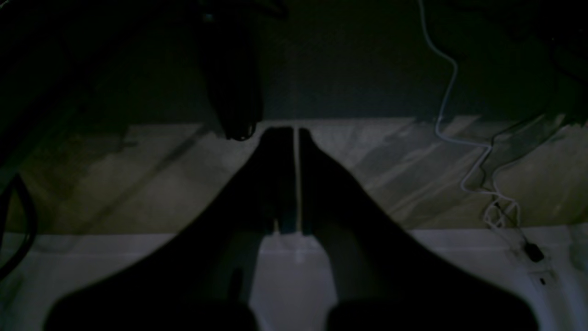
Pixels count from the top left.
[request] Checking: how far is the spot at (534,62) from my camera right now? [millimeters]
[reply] 334
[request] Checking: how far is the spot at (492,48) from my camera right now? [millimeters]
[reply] 320
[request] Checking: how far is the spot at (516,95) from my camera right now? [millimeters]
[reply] 365
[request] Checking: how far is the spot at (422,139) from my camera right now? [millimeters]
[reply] 413
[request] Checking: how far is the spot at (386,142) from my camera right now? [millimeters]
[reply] 415
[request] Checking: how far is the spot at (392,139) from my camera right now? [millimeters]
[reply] 411
